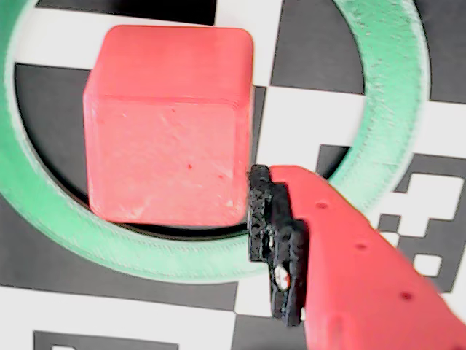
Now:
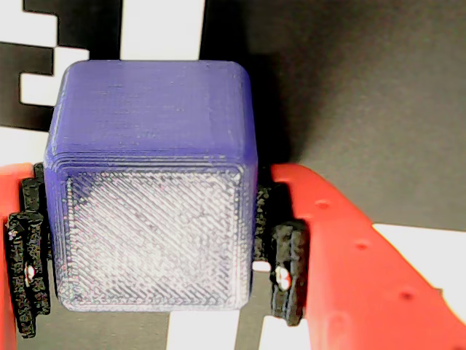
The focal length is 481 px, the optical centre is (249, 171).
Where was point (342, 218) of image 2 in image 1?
moved
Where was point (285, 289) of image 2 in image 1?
moved
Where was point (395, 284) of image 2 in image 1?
moved
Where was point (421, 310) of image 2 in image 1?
moved
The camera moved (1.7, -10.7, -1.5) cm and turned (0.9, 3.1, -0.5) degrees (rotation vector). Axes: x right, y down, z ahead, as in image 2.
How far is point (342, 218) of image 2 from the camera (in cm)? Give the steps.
In image 1: it moved, so can't triangulate
Estimated depth ≈ 10.7 cm
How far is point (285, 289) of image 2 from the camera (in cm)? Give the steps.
In image 1: it moved, so can't triangulate
Estimated depth ≈ 10.5 cm
